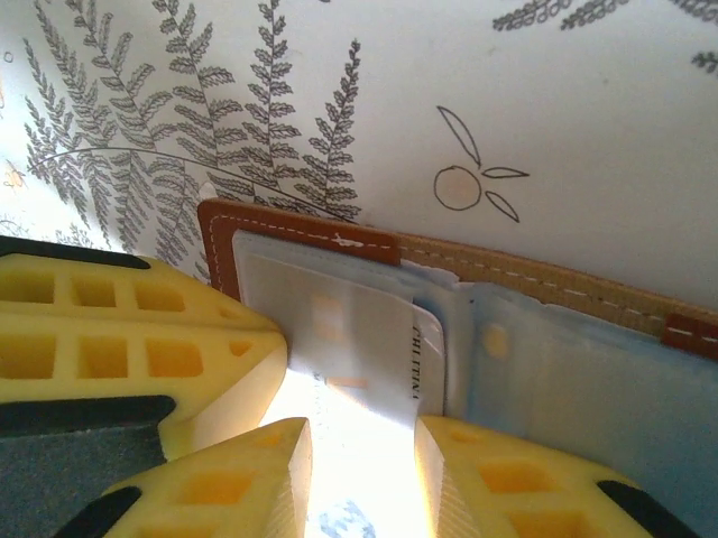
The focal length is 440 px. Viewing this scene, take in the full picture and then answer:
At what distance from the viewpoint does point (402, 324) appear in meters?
0.087

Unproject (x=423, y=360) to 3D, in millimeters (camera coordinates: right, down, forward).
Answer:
(12, 18, 87)

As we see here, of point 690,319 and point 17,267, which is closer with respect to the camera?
point 690,319

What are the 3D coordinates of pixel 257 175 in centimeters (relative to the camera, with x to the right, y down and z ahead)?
(-2.4, -2.2, 10.1)

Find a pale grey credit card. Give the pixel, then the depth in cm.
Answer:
[337,324], 9.7 cm

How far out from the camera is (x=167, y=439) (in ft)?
0.234

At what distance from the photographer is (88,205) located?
0.504 ft

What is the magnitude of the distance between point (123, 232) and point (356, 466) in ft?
0.350

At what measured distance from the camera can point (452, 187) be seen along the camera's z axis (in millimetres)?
76

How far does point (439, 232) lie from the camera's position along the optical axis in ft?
0.265

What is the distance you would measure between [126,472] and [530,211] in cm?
7.8

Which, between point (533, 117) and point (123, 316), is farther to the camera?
point (123, 316)

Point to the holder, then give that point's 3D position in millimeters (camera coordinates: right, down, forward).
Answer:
(292, 239), at (-16, -7, 98)

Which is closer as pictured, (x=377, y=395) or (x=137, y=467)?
(x=137, y=467)

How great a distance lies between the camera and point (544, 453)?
2.82 inches

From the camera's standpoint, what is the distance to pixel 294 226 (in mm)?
97

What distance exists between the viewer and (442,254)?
8.0cm

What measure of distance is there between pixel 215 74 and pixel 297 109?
0.024 metres

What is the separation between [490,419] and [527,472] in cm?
1.4
